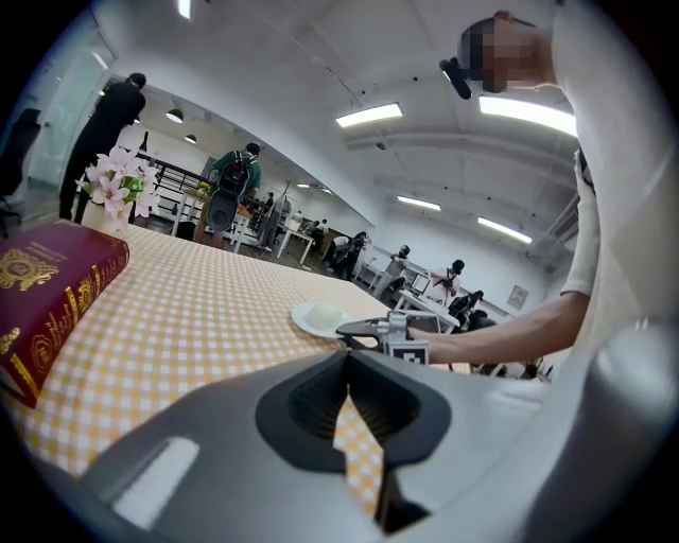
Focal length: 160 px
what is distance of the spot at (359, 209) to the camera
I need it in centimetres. about 468.6cm
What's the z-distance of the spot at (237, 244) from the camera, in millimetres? about 2034mm
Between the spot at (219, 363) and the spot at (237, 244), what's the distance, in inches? about 92.9in
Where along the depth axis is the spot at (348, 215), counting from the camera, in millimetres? about 5265mm
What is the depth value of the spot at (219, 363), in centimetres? about 15.6cm
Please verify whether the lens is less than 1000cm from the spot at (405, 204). yes
